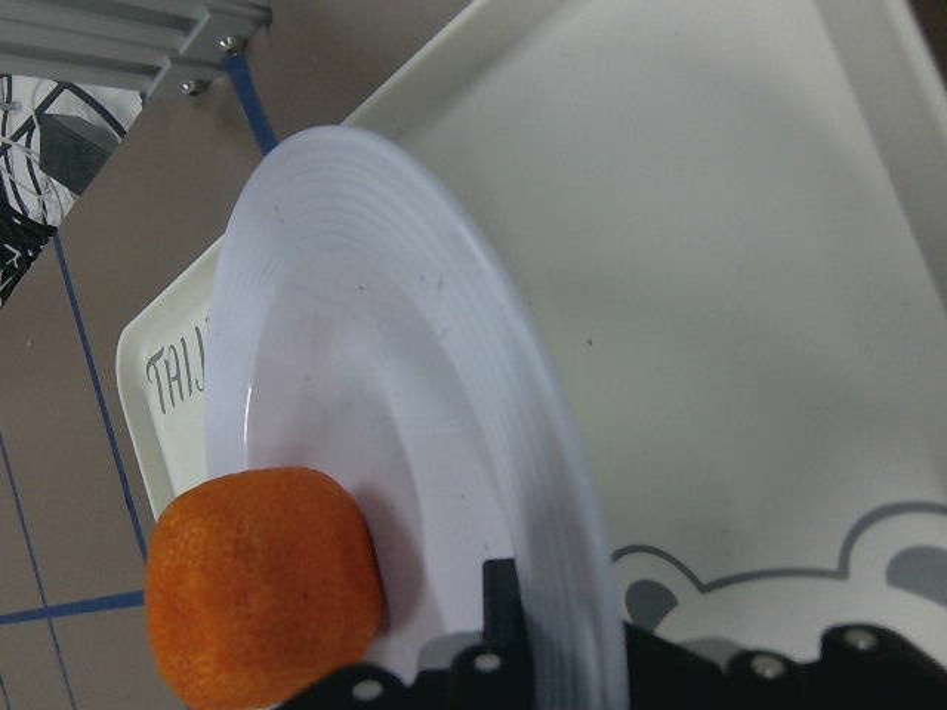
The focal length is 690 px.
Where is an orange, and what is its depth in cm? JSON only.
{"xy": [264, 585], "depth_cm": 25.3}
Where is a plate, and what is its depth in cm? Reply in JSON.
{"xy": [376, 358], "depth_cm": 24.6}
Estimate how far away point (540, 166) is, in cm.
19.2
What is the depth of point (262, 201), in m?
0.25
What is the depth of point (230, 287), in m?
0.28
